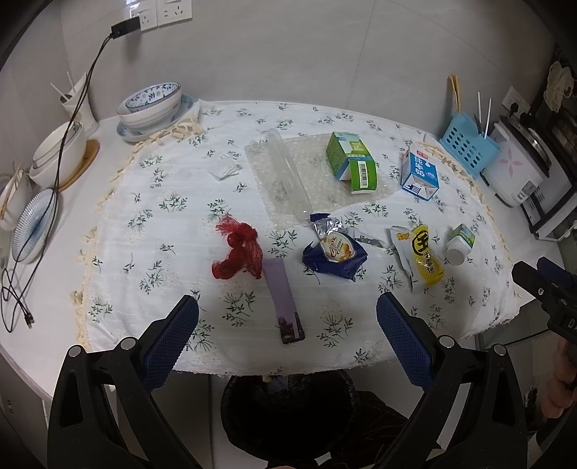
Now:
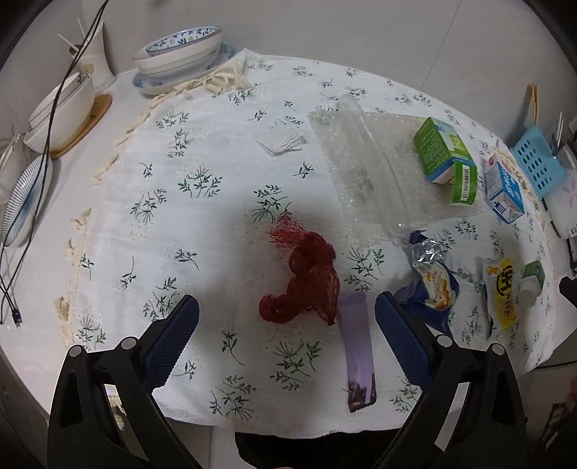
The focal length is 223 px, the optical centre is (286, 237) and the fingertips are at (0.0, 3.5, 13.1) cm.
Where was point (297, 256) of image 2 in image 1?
[234, 237]
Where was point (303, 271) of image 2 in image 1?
[237, 246]
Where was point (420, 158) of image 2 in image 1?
[330, 164]
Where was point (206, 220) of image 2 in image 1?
[179, 225]
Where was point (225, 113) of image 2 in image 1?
[187, 154]
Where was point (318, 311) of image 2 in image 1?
[250, 271]
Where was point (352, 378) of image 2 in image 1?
[279, 315]
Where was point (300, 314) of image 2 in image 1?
[238, 273]
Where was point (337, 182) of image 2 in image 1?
[262, 192]
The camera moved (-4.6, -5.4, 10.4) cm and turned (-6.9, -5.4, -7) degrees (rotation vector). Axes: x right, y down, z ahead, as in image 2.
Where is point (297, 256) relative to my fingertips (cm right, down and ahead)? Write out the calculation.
In image 1: (234, 237)
Lens distortion: small
With the camera's turn undone = (234, 237) rotated by (6.9, 5.4, 7) degrees = (257, 205)
Disparity in y = 205 - 256 = -51 px
Pixels from centre = 205 - 237 = -32 px
Depth = (focal length * move down - pixels from centre * move ahead) / disparity = (223 * (-5.4) - (-32) * 10.4) / (-51) = (-1204.2 - (-332.8)) / (-51) = -871.4 / (-51) = 17.1 cm
Right of the camera = (x - centre x) * depth / focal length = (297 - 286) * 17.1 / 223 = 0.8 cm
Down from the camera = (y - centre y) * depth / focal length = (256 - 237) * 17.1 / 223 = 1.5 cm
From the fingertips = (right, down, depth) - fingertips = (0.8, 1.5, 17.1) - (0.0, 3.5, 13.1) = (0.8, -2.0, 4.0) cm
Would closing now pinch that exact spot? no
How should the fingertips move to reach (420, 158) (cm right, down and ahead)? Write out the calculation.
In image 1: (330, 164)
Lens distortion: too large to triangulate
Estimated depth: about 23.8 cm
Right of the camera: about 17.4 cm
Down from the camera: about -10.3 cm
From the fingertips = (right, down, depth) - fingertips = (17.4, -10.3, 23.8) - (0.0, 3.5, 13.1) = (17.4, -13.8, 10.7) cm
Would closing now pinch that exact spot? no
